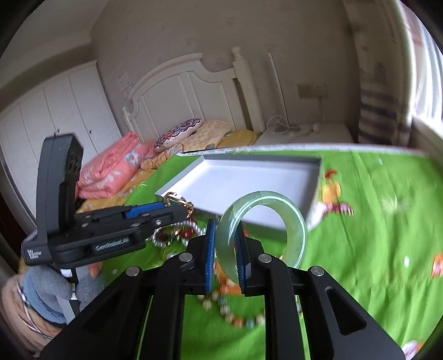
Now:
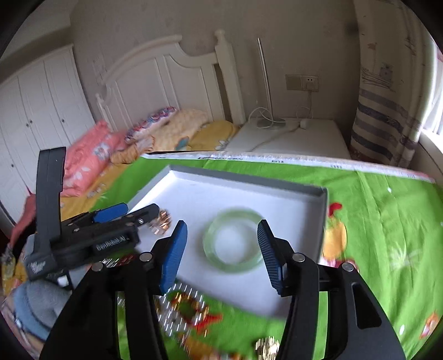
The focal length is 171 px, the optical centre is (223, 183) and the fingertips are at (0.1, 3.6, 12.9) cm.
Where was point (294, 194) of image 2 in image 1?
[299, 165]
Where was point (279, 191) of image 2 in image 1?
[288, 165]
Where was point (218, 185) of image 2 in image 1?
[242, 167]
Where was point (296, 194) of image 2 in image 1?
[300, 165]
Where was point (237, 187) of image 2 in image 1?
[257, 166]
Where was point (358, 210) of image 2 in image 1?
[350, 173]
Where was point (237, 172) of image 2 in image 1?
[256, 154]
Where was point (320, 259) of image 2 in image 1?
[318, 204]
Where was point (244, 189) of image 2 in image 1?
[262, 166]
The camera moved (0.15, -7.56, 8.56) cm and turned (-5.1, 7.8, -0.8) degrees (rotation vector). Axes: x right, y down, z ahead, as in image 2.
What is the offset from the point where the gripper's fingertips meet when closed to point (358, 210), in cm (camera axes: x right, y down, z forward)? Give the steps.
In image 1: (350, 173)
Lens distortion: too large to triangulate
Depth by eye ≈ 18.7 cm
Right of the camera ≈ 19.5 cm
Down from the camera ≈ 3.9 cm
Offset = (right, down, depth) − fingertips = (19.5, 3.9, 18.7) − (0.1, 3.6, 12.9) = (19.4, 0.3, 5.8) cm
Would closing now pinch that exact spot? no
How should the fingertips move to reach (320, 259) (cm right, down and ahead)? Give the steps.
In image 1: (318, 204)
Lens distortion: too large to triangulate
Depth by eye ≈ 13.1 cm
Right of the camera ≈ 9.3 cm
Down from the camera ≈ 7.2 cm
Offset = (right, down, depth) − fingertips = (9.3, 7.2, 13.1) − (0.1, 3.6, 12.9) = (9.2, 3.6, 0.2) cm
Would closing now pinch that exact spot? no
